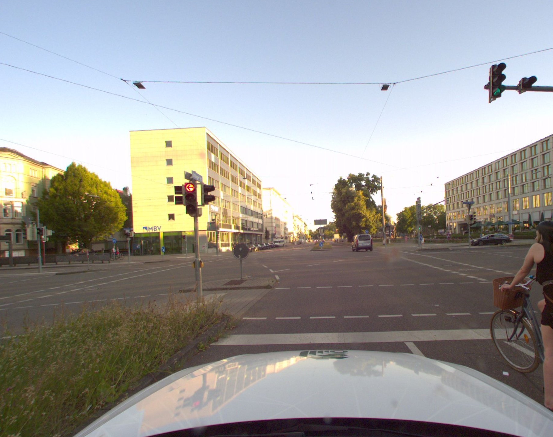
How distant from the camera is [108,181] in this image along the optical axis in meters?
57.8

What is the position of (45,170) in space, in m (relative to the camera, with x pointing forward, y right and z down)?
(58.42, -39.11, -7.91)

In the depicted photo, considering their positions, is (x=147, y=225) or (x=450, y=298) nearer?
(x=450, y=298)

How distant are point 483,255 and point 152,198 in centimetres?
5409

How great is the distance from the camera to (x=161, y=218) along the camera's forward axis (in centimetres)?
5740

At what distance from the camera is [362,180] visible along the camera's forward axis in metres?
65.3

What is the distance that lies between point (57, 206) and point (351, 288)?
171 ft

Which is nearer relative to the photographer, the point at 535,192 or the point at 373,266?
the point at 373,266

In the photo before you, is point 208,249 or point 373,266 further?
point 208,249

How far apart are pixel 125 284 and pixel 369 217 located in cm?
4730

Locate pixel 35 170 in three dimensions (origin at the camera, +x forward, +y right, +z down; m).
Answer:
(56.96, -39.66, -7.66)

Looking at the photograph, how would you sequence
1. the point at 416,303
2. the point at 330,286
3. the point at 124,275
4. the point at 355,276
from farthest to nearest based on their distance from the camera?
the point at 124,275, the point at 355,276, the point at 330,286, the point at 416,303

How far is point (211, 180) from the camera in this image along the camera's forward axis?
60.1 metres

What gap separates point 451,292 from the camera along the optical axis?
24.8 feet

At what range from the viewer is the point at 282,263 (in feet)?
63.2

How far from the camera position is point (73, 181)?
5174cm

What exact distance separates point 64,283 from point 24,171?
48.8 metres

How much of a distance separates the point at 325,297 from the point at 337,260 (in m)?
12.6

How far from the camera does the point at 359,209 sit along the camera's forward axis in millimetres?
56791

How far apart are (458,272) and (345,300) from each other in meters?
7.28

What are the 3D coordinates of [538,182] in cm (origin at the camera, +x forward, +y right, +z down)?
(6412, 6417, -899)

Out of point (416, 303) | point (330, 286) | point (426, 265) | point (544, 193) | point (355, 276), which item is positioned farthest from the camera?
point (544, 193)

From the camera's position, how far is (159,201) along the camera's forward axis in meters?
57.8
